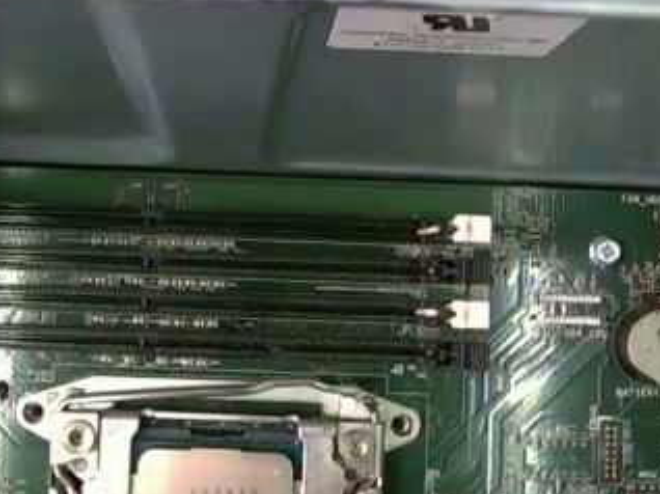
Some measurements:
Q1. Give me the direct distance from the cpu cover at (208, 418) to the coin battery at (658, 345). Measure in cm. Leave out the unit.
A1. 11.5

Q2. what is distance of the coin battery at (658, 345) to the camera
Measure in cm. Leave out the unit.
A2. 21.7

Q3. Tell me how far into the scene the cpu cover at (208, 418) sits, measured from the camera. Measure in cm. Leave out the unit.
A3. 20.1

